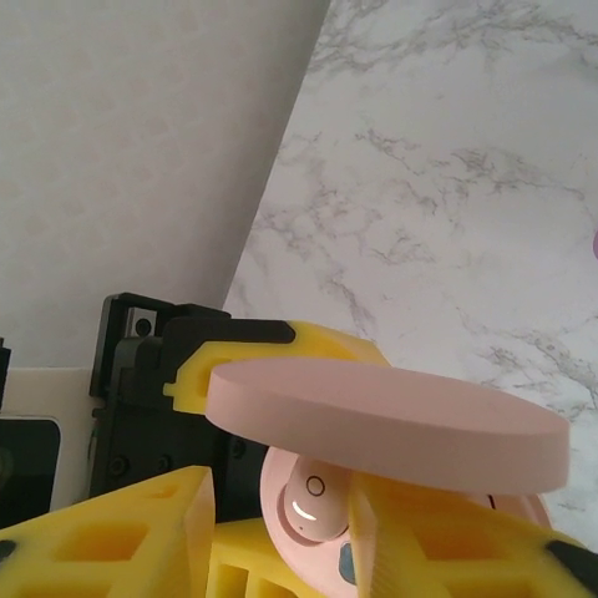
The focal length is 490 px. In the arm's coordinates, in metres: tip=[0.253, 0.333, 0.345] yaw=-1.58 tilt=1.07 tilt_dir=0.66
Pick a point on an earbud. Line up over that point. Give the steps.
Earbud: at (312, 505)
Where the gripper would land: (307, 488)
Gap right in the picture ≈ 0.000 m
Gap up in the picture ≈ -0.003 m
Picture right, in the arm's axes = (cos(yaw), sin(yaw)) = (cos(-1.58), sin(-1.58)) = (-0.009, -1.000)
Picture up, in the arm's axes = (-sin(yaw), cos(yaw)) = (1.000, -0.009)
Move = gap right * picture right + gap up * picture up = 0.000 * (-0.009, -1.000) + (-0.003) * (1.000, -0.009) = (-0.003, 0.000) m
Target = tip + move = (0.253, 0.333) + (-0.003, 0.000) = (0.250, 0.333) m
Distance to move = sqrt((-0.003)^2 + 0.000^2) = 0.003 m
Lined up already (within 0.02 m)? 0.003 < 0.02, so yes
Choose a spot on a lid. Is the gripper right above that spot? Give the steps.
Lid: at (380, 424)
Where the gripper would land: (307, 488)
Gap right in the picture ≈ 0.034 m
Gap up in the picture ≈ 0.010 m
Picture right, in the arm's axes = (cos(yaw), sin(yaw)) = (cos(-1.58), sin(-1.58)) = (-0.009, -1.000)
Picture up, in the arm's axes = (-sin(yaw), cos(yaw)) = (1.000, -0.009)
Move = gap right * picture right + gap up * picture up = 0.034 * (-0.009, -1.000) + 0.010 * (1.000, -0.009) = (0.010, -0.034) m
Target = tip + move = (0.253, 0.333) + (0.010, -0.034) = (0.263, 0.299) m
Distance to move = sqrt(0.010^2 + (-0.034)^2) = 0.035 m
Lined up (within 0.02 m)? 0.035 >= 0.02, so no
